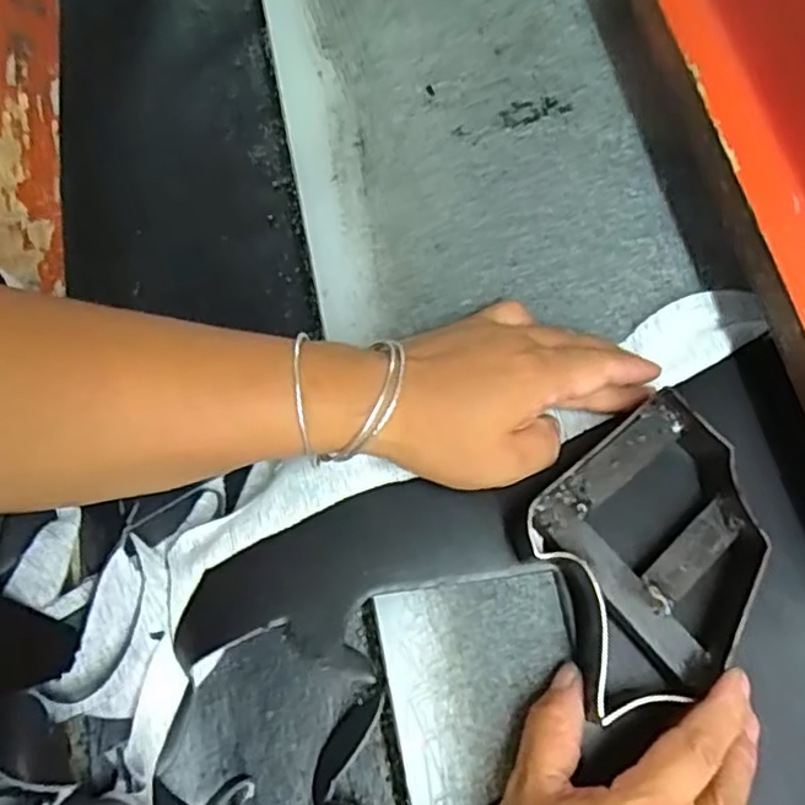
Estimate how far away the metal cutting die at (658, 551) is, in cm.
34.0
